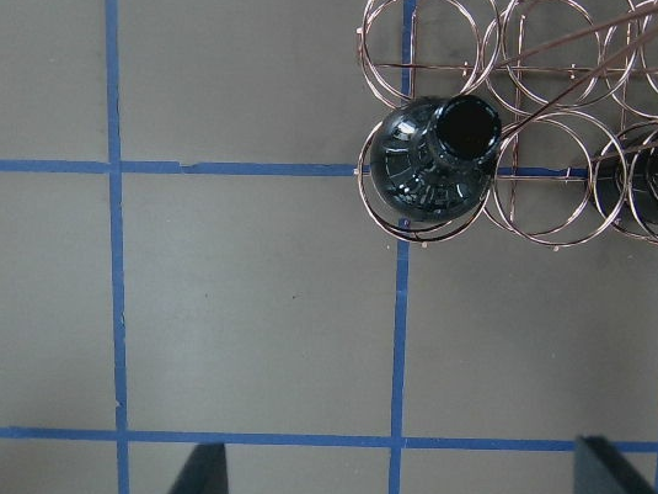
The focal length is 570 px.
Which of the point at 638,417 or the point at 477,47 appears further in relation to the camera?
the point at 638,417

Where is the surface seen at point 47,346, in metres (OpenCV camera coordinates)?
(-0.247, 0.087, 0.513)

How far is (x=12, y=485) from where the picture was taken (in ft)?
1.753

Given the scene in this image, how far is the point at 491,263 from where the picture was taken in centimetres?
47.9

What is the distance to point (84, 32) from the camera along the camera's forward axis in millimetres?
473

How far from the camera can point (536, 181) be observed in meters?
0.466

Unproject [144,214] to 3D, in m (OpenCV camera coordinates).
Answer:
(-0.156, -0.027, 0.491)

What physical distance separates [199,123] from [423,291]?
235mm

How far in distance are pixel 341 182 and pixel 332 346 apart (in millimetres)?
142

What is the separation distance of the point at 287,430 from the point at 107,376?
16.5 centimetres

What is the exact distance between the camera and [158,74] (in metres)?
0.474

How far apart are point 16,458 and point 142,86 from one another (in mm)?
352

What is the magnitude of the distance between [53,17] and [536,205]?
0.428 metres

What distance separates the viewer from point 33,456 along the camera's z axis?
0.529m

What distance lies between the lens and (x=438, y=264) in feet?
1.581

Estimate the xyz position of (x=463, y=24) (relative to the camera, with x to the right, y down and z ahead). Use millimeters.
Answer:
(109, -181, 454)

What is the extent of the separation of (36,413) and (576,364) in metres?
0.480

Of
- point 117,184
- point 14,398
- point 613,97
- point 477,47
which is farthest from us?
point 14,398

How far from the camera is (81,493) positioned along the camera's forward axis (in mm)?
531

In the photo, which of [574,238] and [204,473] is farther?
[574,238]

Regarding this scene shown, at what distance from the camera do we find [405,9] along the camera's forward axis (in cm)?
45.5

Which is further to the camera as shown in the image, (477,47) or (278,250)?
(278,250)

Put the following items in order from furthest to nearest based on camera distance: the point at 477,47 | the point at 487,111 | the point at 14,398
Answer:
the point at 14,398, the point at 477,47, the point at 487,111
